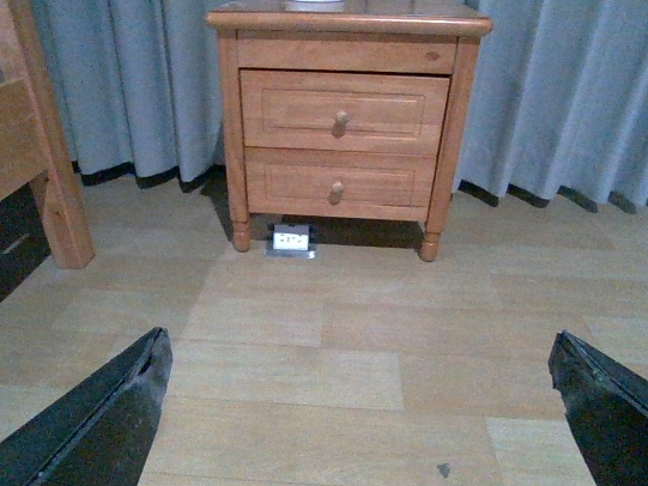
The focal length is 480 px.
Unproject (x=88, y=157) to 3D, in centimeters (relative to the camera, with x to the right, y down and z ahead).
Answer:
(-63.0, -22.9, 126.1)

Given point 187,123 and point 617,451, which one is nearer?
point 617,451

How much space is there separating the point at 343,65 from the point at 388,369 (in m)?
0.53

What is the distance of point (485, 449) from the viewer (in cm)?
66.4

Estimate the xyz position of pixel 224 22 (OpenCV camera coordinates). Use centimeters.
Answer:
(-16.7, -37.1, 80.1)

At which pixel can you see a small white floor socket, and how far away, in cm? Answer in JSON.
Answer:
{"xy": [290, 242], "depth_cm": 110.1}

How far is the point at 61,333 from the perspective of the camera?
32.93 inches

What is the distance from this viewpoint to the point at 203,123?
1.21 metres

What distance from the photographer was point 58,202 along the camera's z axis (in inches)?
35.98

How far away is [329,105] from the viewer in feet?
2.91

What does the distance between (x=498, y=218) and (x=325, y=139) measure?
0.60 meters

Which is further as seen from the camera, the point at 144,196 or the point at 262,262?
the point at 144,196

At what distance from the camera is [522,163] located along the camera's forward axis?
127.2cm

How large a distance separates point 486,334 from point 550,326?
0.13 metres

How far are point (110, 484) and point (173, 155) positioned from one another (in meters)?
1.30

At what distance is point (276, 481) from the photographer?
24.04 inches

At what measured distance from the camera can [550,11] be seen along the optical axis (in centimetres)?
106.2
